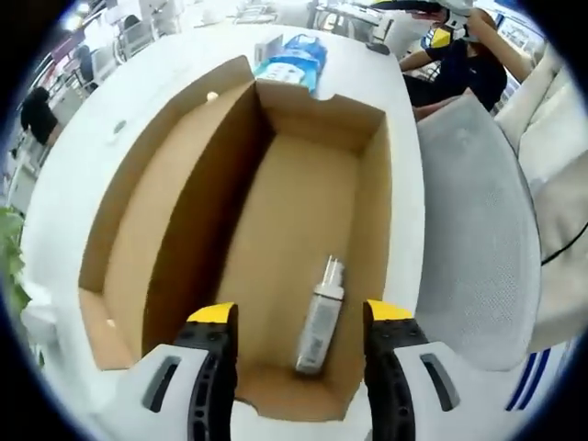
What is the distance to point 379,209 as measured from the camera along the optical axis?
154 millimetres

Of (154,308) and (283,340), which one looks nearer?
(154,308)

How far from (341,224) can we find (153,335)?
21.6cm

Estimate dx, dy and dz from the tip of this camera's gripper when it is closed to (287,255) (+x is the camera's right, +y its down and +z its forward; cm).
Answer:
(-1.2, -1.2, 7.5)

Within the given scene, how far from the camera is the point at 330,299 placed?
164 millimetres

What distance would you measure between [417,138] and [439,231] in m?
0.183

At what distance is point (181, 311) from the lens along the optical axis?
5.26 inches

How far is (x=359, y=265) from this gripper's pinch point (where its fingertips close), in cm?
6.9

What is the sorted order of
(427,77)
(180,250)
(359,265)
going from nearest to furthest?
(180,250) < (359,265) < (427,77)

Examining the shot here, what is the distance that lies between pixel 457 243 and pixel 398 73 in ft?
1.701

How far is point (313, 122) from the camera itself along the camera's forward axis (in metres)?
0.218

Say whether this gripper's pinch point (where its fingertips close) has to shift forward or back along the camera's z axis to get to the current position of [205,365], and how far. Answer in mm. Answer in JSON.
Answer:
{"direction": "back", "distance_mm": 76}

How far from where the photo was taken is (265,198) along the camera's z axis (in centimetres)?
21.8

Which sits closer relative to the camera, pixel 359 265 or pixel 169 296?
pixel 169 296

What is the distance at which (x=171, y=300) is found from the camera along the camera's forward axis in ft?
0.393

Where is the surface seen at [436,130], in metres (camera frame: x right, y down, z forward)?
(0.268, -0.174, 0.285)

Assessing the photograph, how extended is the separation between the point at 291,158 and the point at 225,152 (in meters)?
0.096

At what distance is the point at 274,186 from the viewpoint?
22.5 cm

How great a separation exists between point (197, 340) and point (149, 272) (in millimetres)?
68

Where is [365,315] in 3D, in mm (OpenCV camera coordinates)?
(38, 58, 101)

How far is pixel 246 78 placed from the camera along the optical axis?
175 millimetres

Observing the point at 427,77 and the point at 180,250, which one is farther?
the point at 427,77

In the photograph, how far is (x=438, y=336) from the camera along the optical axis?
16.6 centimetres

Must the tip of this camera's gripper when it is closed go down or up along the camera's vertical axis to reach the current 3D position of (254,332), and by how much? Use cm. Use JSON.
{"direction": "down", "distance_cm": 6.4}

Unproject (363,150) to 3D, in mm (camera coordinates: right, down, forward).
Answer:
(84, -92, 241)

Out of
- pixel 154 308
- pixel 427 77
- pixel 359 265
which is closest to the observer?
pixel 154 308

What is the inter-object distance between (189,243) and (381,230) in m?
0.156
